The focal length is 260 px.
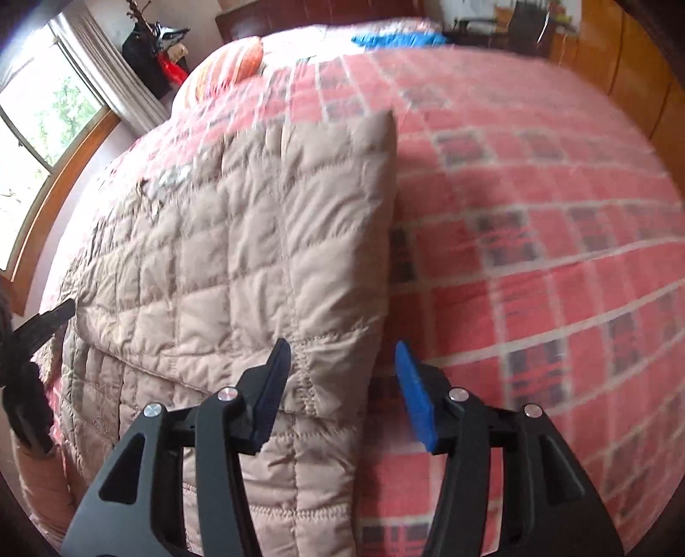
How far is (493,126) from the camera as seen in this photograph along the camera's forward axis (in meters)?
0.19

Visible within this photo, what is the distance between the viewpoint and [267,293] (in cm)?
15.2

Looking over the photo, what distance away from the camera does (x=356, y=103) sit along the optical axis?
23.8cm

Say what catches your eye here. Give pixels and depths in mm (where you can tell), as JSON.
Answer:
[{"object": "jacket", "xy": [240, 240], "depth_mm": 174}, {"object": "plaid cover", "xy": [535, 266], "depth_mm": 134}, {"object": "window", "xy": [38, 124]}]

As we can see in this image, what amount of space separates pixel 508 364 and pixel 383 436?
80 mm

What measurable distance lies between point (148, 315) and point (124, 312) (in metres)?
0.05

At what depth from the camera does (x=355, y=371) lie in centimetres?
12.5

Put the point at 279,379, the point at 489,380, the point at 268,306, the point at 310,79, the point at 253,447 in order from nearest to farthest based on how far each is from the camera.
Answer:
the point at 253,447, the point at 279,379, the point at 489,380, the point at 268,306, the point at 310,79

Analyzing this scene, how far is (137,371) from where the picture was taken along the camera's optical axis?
15.6 centimetres

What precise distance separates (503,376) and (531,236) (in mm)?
95

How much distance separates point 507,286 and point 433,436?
110mm

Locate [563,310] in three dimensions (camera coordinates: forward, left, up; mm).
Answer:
(119, -136, -20)

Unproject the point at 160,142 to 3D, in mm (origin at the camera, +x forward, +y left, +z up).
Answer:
(332, 330, 243)

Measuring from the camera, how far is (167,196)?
23.0cm

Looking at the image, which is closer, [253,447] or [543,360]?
[253,447]

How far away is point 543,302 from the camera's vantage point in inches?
4.91

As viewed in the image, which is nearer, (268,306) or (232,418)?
(232,418)

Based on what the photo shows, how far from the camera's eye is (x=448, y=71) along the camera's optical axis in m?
0.25
